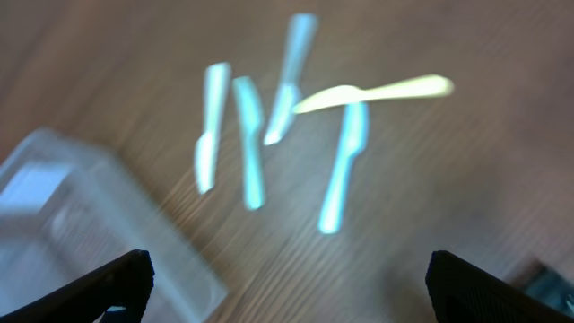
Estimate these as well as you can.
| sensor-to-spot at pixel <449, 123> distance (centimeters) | 32.6 |
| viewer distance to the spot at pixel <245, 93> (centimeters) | 39.2 |
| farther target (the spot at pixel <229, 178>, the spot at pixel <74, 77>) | spot at pixel <74, 77> |
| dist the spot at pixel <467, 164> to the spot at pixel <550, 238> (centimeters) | 10.5 |
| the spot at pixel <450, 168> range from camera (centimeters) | 32.3 |
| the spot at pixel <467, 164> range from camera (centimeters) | 31.9 |
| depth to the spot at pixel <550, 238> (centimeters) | 29.5 |
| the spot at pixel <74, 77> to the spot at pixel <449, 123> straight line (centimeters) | 55.5 |
